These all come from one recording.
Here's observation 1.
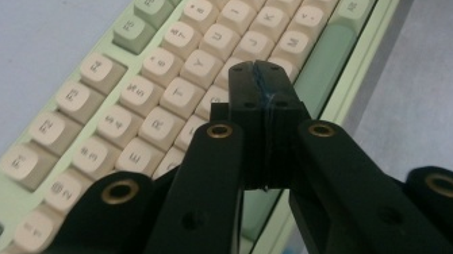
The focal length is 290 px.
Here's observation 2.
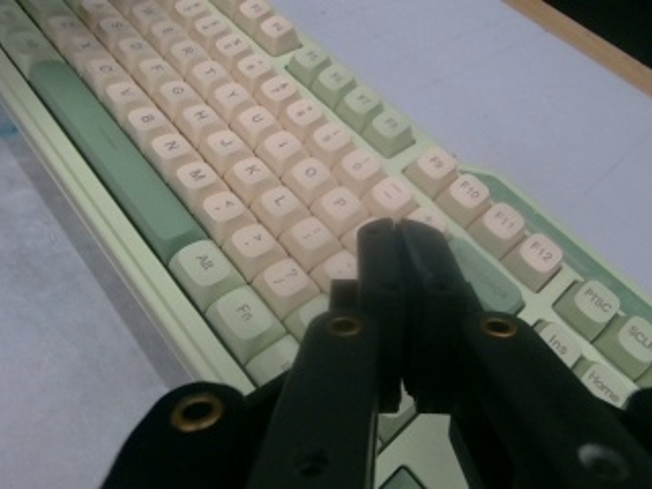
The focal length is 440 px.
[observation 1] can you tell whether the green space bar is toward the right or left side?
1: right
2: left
1
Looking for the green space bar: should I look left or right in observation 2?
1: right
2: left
2
